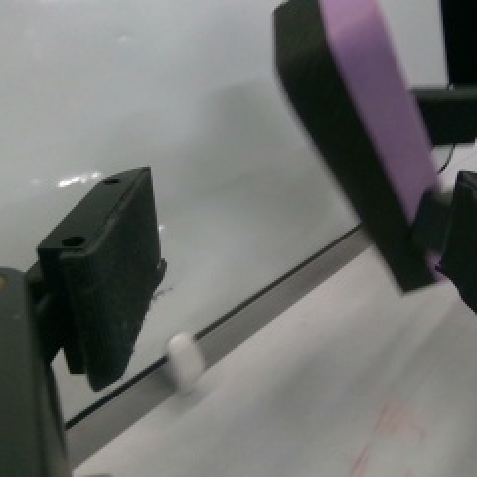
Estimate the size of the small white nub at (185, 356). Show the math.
Actual span ≈ 2.5 cm
Edges: (185, 334), (185, 392)
Span in the image = 392 - 334 = 58 px
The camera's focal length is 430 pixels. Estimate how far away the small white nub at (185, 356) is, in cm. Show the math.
Depth = focal length · actual span / span in the image = 430 · 2.5 / 58 = 18.5 cm
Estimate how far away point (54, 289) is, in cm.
7.7
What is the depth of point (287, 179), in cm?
22.1
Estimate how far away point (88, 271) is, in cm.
7.5
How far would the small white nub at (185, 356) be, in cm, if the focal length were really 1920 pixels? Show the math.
Depth = focal length · actual span / span in the image = 1920 · 2.5 / 58 = 82.8 cm
